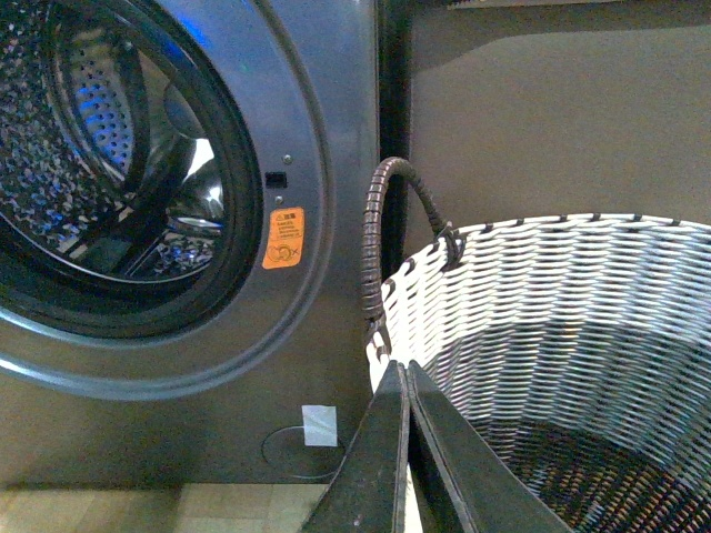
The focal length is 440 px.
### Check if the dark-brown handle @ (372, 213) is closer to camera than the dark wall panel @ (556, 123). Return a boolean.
true

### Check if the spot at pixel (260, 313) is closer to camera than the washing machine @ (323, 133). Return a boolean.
false

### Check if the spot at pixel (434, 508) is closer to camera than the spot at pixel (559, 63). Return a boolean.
true

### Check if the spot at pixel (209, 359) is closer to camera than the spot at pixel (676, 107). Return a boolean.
false

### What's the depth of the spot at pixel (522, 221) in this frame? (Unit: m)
0.395 metres

